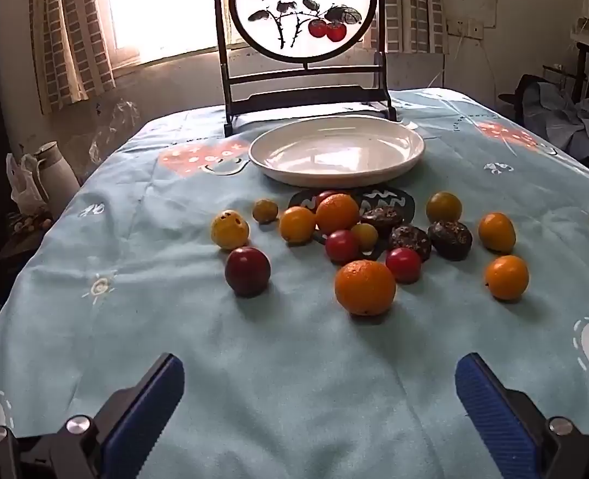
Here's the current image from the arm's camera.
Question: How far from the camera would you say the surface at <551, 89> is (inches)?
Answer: ~38.3 inches.

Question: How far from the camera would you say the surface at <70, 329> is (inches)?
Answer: ~10.0 inches.

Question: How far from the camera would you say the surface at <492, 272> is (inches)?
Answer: ~9.6 inches.

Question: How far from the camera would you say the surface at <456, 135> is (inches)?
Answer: ~21.1 inches.

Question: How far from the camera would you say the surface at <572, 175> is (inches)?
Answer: ~16.3 inches.

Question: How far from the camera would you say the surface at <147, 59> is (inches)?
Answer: ~43.5 inches.

